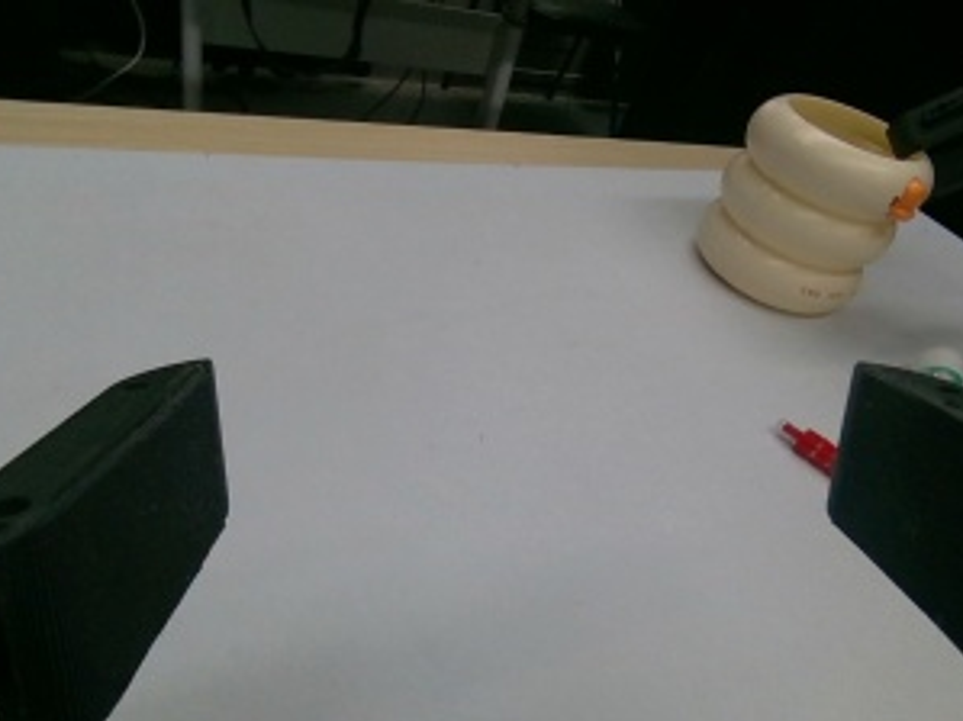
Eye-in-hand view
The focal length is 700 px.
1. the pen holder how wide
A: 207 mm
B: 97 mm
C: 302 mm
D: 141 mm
B
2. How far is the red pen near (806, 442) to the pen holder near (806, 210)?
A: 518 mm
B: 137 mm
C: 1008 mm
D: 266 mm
B
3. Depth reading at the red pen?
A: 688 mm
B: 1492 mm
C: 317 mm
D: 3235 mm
C
